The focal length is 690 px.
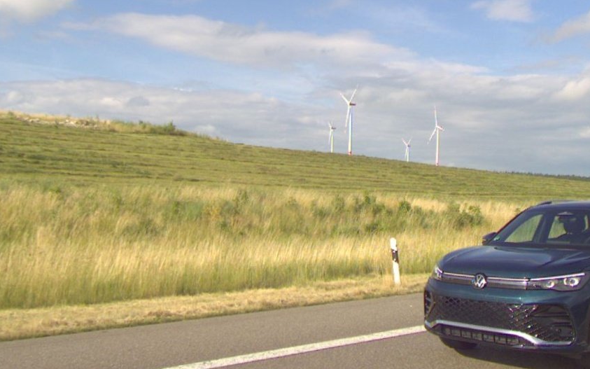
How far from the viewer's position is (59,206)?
26.1 meters

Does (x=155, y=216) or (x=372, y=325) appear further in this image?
(x=155, y=216)

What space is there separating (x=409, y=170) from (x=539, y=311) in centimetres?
7405

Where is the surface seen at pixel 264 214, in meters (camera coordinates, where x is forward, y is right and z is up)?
(33.53, -1.46, -1.40)

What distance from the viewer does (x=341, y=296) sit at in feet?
40.8

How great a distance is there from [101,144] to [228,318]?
1986 inches

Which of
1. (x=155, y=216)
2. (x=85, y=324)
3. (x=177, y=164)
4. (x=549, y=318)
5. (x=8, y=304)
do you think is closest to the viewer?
(x=549, y=318)

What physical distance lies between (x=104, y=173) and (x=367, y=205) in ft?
54.2

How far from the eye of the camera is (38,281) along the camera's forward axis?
12548 mm

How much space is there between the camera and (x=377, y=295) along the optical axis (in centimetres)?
1282

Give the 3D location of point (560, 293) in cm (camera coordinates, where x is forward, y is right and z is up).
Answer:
(630, 239, -95)

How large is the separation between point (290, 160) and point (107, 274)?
55.4 m

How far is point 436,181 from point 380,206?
33248mm

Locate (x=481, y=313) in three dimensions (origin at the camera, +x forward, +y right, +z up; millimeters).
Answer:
(6861, 1841, -1225)

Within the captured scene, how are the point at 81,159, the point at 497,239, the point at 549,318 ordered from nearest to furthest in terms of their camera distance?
the point at 549,318 < the point at 497,239 < the point at 81,159

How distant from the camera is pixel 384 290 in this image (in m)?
13.2

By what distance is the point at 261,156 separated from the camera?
7089cm

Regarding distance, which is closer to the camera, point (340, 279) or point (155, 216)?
point (340, 279)

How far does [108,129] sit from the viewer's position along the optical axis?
79.3m

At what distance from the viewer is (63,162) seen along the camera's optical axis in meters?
44.4

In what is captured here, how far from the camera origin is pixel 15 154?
43868mm

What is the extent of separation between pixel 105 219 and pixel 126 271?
41.9 feet

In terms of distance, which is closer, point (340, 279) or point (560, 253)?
point (560, 253)
